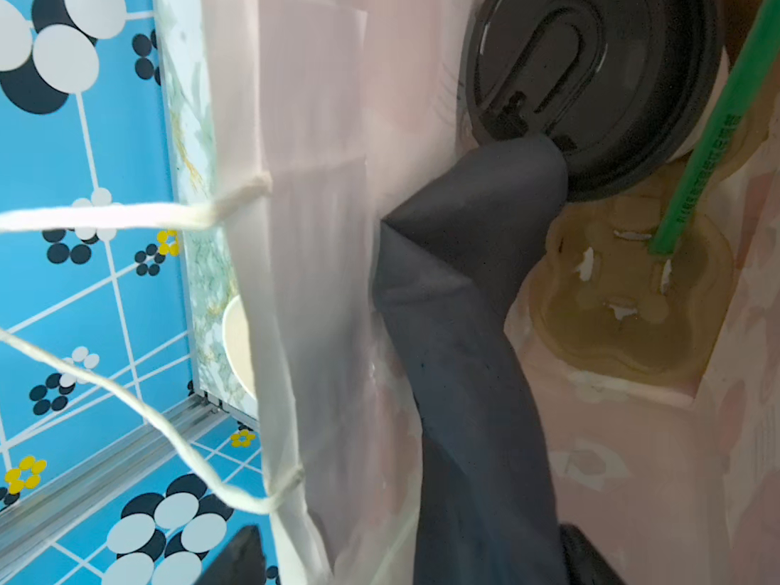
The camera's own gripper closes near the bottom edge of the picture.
The remaining forward travel before the fingers are even with the black lid at (595, 35) is 98mm.
The side offset from the fingertips to the black lid at (595, 35) works out to 60mm to the right.
